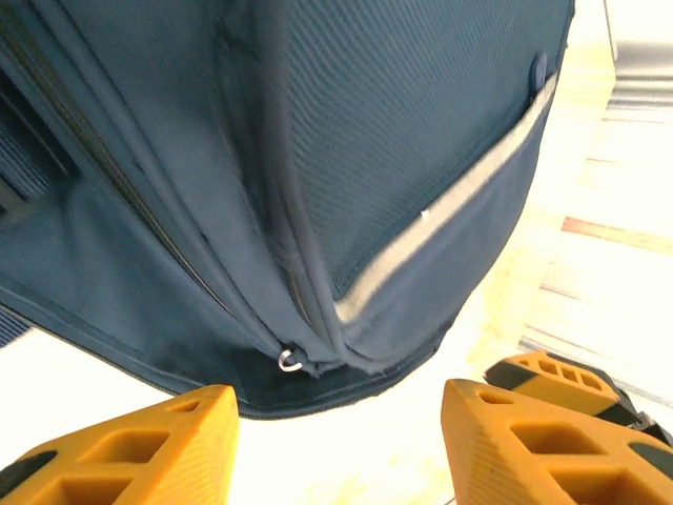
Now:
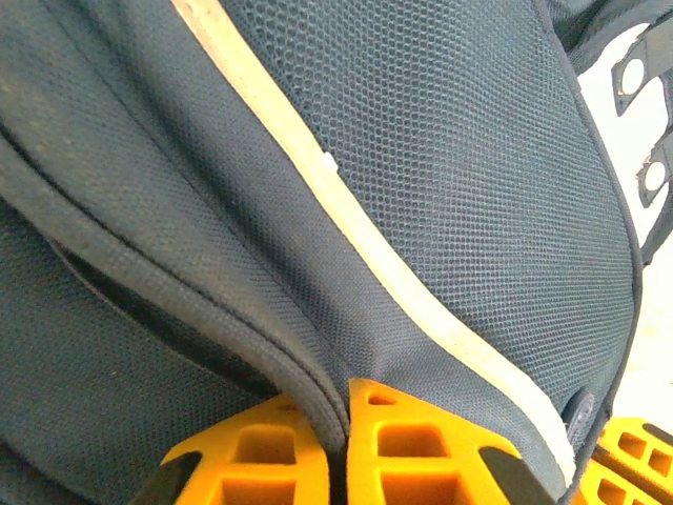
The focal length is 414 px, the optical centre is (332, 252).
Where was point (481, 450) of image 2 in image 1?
on the gripper
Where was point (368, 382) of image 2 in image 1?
moved
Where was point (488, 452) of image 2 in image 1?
on the gripper
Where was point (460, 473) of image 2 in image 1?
on the gripper
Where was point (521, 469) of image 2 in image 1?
on the gripper
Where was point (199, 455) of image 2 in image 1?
on the gripper
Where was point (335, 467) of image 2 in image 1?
on the gripper
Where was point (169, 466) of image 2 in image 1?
on the gripper
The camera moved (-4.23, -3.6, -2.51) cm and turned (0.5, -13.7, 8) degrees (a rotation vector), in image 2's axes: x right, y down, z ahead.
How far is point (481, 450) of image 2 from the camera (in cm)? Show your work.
Match in image 1: it moves with the camera, so can't triangulate
Depth by eye: about 6.2 cm
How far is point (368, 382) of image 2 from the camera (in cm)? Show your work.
Match in image 1: it moved, so can't triangulate
Depth by eye: about 9.0 cm
